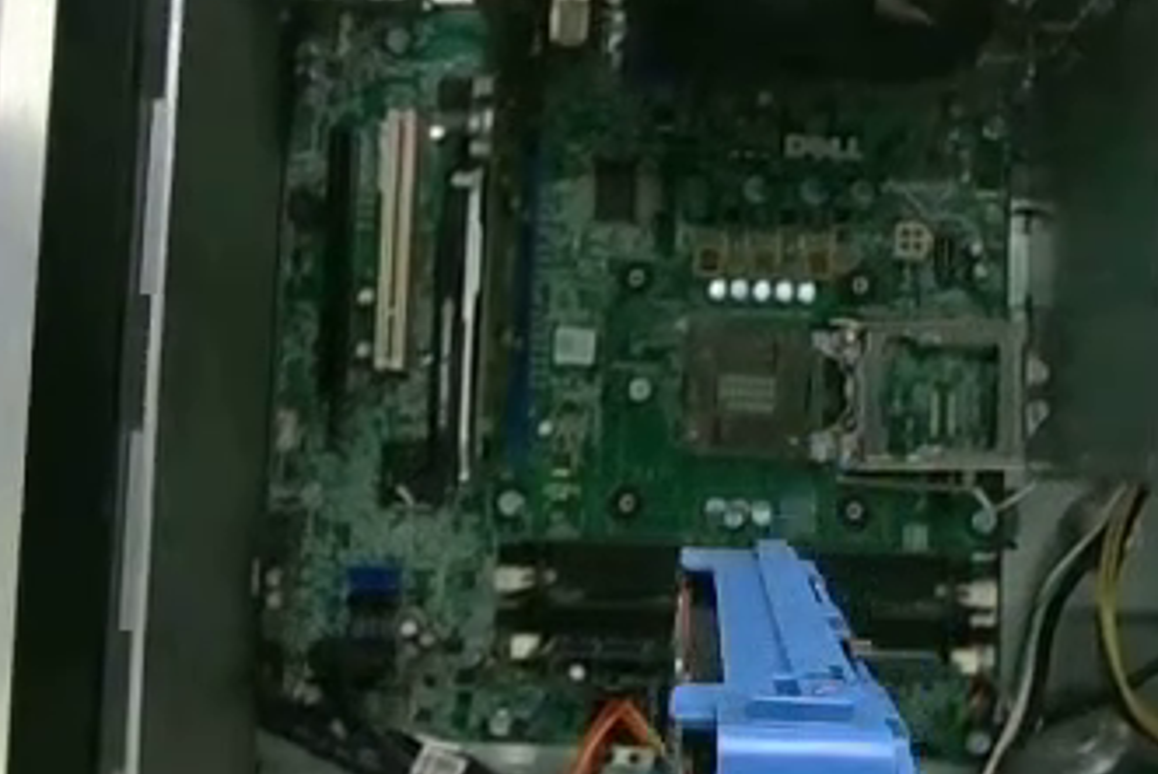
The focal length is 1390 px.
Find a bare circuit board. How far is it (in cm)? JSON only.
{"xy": [746, 334], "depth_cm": 46.4}
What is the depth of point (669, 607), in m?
0.455
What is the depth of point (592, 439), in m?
0.465
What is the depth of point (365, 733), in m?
0.400
